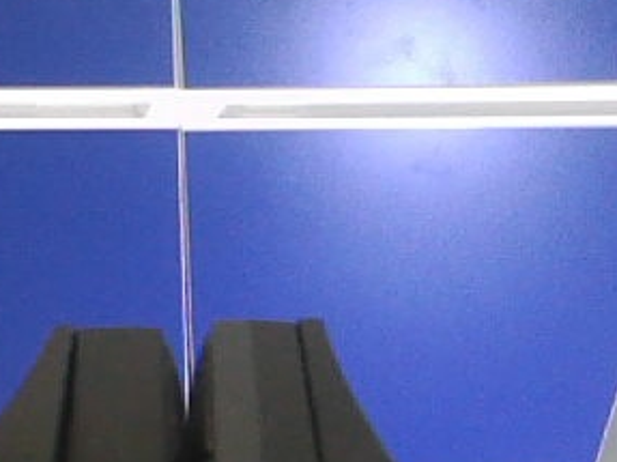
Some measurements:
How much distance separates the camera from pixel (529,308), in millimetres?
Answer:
943 millimetres
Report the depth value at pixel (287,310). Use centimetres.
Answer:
93.0 centimetres
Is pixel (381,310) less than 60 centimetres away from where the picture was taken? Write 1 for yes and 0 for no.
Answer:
0
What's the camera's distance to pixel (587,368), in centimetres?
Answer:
99.8 centimetres
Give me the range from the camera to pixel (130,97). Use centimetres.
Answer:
77.0 centimetres
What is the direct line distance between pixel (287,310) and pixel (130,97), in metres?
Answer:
0.256 metres
